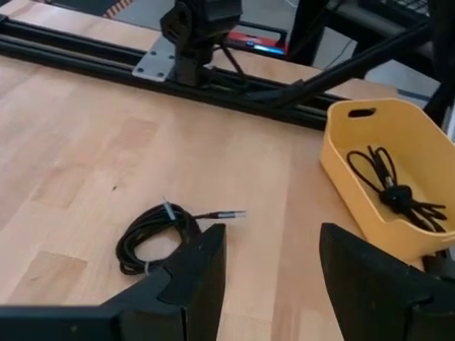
Sideways adjustment for the yellow bin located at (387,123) in cm? A rough figure will do. Spell it out.
Answer: nineteen centimetres right
Would the gripper still be short of the yellow bin after advancing 20 centimetres in the direction it points?
Answer: yes
